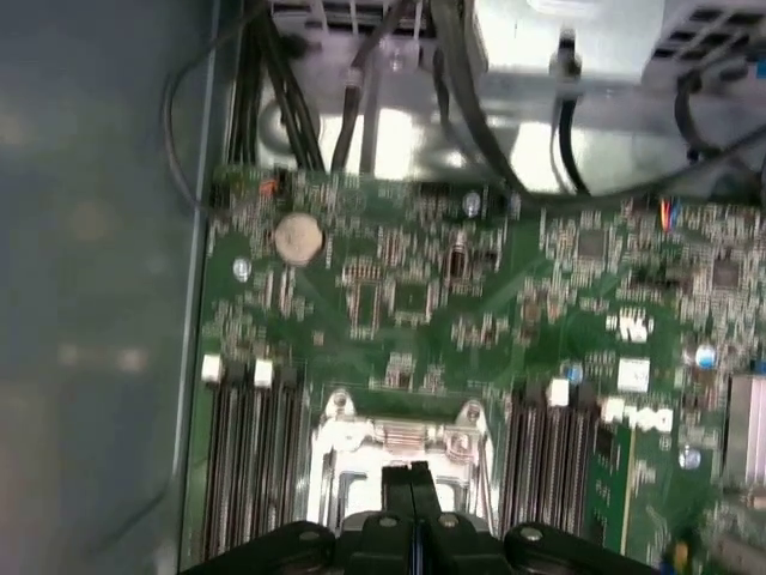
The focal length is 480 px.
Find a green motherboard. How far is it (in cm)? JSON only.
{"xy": [548, 356], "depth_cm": 19.9}
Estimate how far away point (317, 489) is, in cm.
19.7
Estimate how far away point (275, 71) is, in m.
0.21
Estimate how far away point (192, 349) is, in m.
0.20
